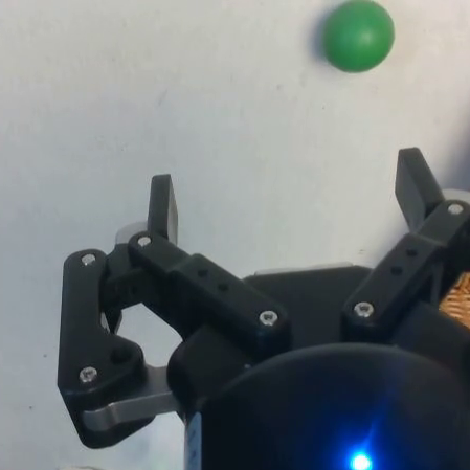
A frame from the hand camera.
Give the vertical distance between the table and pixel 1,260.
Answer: Pixel 1,260 is 0.0 inches above the table.
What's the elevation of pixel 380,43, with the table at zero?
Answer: Pixel 380,43 is 1.6 inches above the table.
